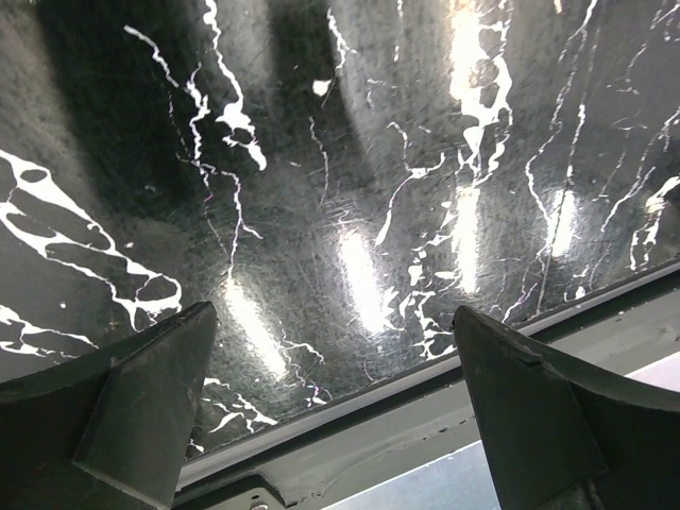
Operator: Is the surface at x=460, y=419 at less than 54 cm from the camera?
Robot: yes
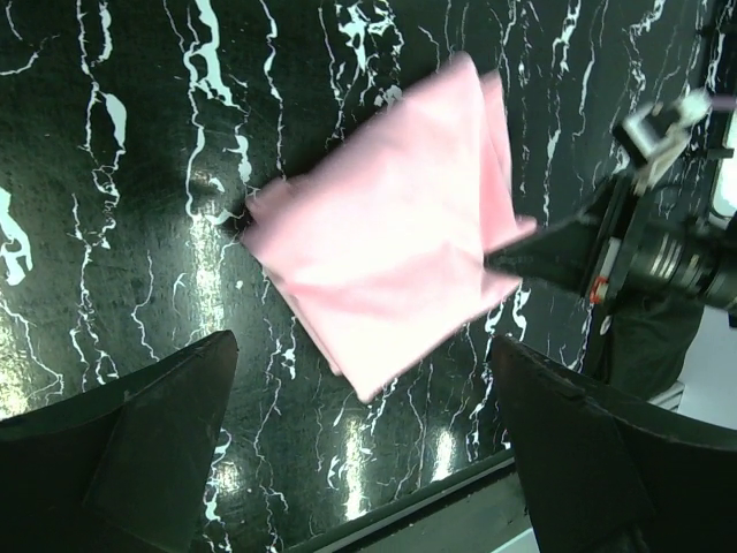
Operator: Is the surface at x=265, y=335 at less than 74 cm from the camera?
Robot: yes
